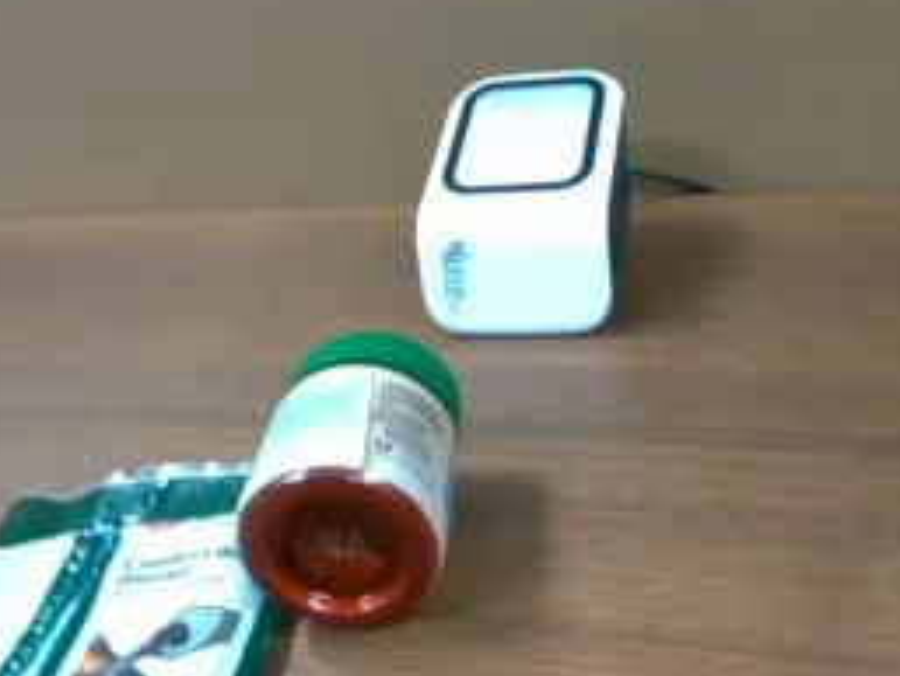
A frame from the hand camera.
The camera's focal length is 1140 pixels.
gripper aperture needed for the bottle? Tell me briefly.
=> Maybe 6.0 centimeters.
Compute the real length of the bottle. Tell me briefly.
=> 9.5 centimeters end to end.
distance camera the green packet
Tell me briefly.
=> Somewhere near 36.0 centimeters.
